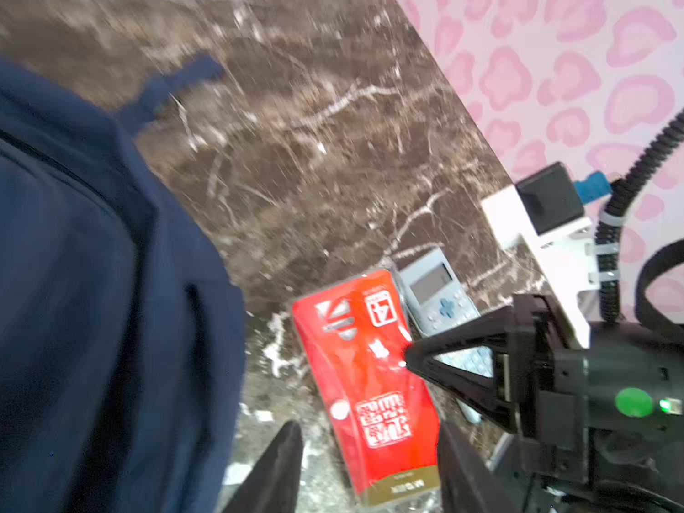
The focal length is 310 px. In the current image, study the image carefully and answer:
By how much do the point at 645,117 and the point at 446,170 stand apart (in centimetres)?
27.3

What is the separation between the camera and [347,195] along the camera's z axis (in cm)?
34.7

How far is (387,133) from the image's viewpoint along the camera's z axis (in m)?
0.407

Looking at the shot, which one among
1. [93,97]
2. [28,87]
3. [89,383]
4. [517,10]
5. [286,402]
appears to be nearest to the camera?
[89,383]

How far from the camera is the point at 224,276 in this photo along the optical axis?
240 mm

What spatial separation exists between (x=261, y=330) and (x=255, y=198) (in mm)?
118

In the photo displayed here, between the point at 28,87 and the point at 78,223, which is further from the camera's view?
the point at 28,87

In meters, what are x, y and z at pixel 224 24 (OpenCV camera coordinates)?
(-0.130, -0.242, 0.360)

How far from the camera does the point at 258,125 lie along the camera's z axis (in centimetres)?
33.4

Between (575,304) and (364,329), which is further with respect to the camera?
(364,329)

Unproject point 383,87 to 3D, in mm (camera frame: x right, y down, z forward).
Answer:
(60, -223, 433)

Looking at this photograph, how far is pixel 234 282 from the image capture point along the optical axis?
0.890ft

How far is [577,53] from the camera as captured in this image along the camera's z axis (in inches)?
16.34

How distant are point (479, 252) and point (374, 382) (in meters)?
0.259

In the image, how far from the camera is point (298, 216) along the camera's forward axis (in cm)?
31.5

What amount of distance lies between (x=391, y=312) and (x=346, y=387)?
0.060m

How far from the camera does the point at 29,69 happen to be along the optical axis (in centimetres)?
26.9

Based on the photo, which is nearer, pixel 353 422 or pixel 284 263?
pixel 353 422

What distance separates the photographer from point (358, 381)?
0.221 meters

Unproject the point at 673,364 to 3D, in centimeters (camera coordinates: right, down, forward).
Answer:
(16.4, 5.0, 13.7)

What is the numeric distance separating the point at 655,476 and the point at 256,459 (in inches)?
11.58

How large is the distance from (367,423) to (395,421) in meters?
0.020

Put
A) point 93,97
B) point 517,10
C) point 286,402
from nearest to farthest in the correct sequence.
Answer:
point 286,402, point 93,97, point 517,10
